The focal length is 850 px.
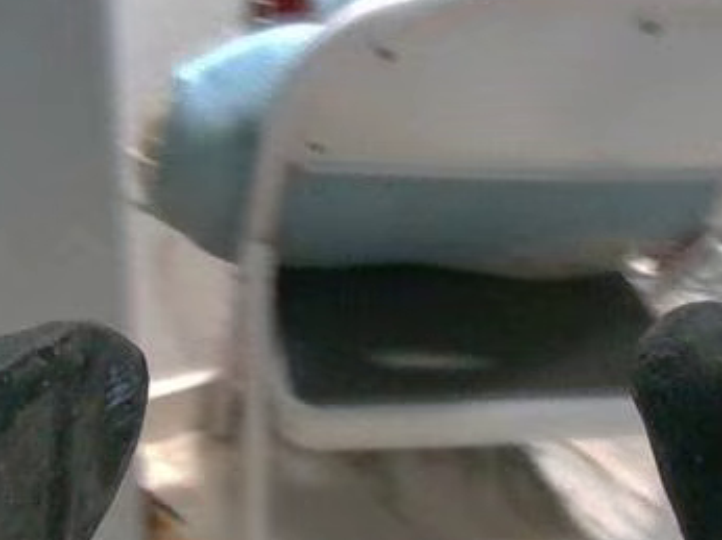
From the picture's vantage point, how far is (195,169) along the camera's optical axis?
0.569m

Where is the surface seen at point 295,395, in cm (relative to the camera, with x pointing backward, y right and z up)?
(-64.1, -5.1, -9.6)

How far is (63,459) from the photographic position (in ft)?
0.256

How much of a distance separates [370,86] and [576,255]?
14.53 inches

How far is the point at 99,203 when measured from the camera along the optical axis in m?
0.404

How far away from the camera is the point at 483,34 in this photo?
49.2cm

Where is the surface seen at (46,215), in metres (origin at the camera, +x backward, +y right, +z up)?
(-0.387, -0.147, 0.025)

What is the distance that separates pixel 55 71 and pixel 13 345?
303 millimetres

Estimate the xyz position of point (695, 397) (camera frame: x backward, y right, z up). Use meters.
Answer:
(-0.089, 0.034, -0.013)

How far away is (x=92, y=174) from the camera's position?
15.51 inches

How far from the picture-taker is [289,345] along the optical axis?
675 mm

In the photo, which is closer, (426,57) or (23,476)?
(23,476)

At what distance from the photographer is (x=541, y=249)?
2.591 ft

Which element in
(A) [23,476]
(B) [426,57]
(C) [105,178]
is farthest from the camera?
(B) [426,57]

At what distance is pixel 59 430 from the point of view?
0.252ft

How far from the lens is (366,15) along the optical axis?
0.467 m

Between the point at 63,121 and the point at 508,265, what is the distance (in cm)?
52.1

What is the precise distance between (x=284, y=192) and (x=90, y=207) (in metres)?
0.211

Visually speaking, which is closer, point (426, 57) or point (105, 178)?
point (105, 178)

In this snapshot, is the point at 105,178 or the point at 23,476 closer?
the point at 23,476

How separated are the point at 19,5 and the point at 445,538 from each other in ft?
2.678

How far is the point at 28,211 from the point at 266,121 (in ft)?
0.605

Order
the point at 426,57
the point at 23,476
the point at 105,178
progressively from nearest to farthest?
the point at 23,476 → the point at 105,178 → the point at 426,57
